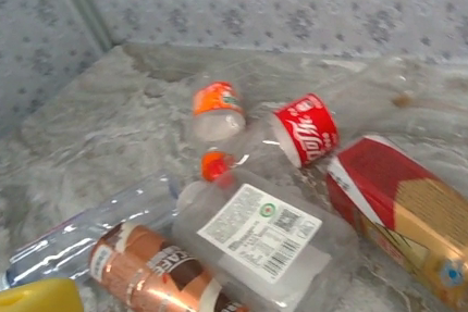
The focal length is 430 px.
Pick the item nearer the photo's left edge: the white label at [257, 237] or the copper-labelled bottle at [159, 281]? The copper-labelled bottle
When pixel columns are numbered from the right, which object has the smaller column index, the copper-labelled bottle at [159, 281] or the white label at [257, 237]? The white label
